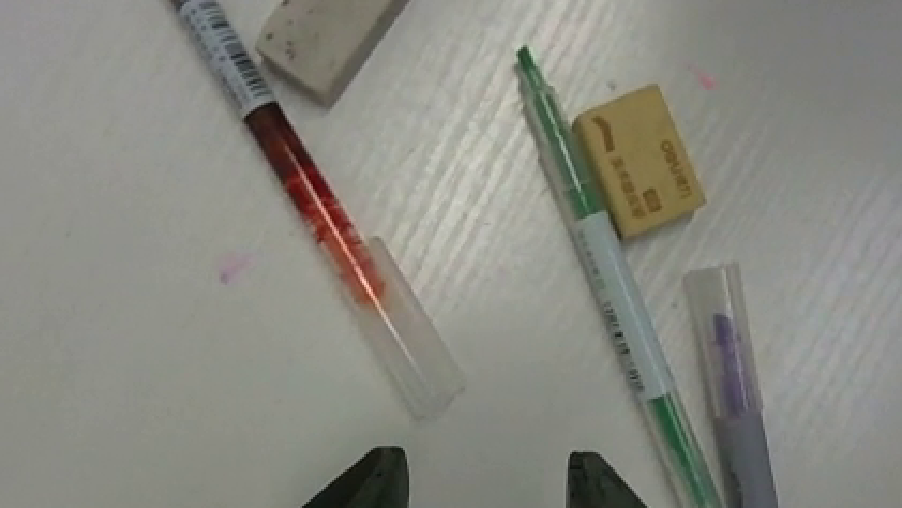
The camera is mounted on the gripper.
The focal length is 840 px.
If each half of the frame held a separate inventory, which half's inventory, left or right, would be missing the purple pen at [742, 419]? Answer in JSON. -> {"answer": "left"}
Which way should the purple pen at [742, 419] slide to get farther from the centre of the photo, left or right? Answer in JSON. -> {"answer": "right"}
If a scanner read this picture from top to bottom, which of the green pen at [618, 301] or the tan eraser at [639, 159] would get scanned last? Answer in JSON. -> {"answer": "the green pen"}
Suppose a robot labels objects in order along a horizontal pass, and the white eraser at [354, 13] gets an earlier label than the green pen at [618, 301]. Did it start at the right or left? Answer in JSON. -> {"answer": "left"}
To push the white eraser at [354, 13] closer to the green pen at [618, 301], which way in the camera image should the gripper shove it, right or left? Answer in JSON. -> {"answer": "right"}
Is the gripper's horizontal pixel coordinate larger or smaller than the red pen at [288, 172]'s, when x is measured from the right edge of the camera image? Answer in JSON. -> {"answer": "smaller"}
